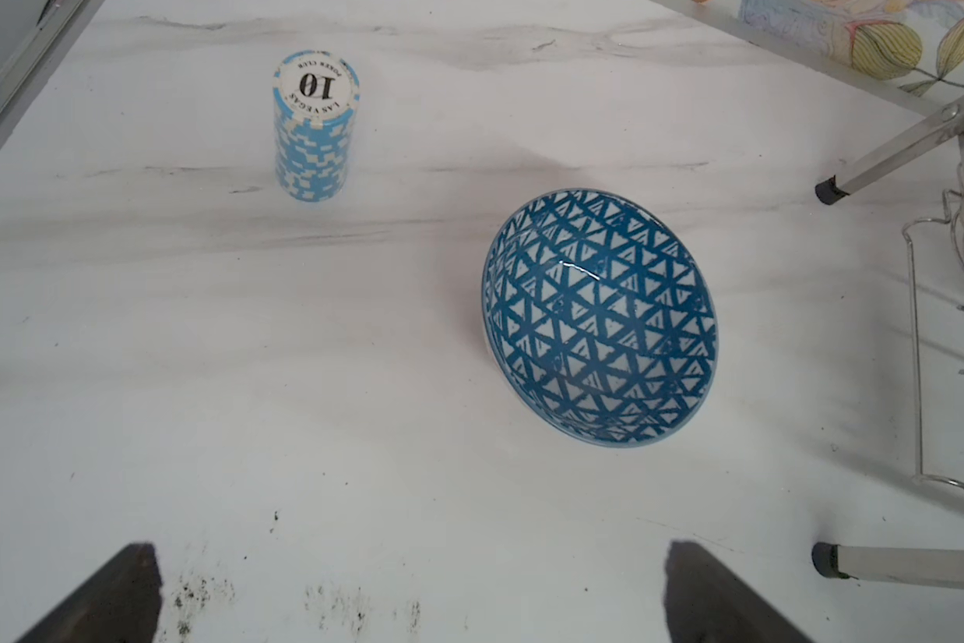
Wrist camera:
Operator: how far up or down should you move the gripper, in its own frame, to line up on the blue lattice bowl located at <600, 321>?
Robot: down by 6.3 centimeters
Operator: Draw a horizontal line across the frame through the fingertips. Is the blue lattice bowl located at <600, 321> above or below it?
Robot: above
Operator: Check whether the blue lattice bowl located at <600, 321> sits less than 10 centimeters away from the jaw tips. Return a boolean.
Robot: false
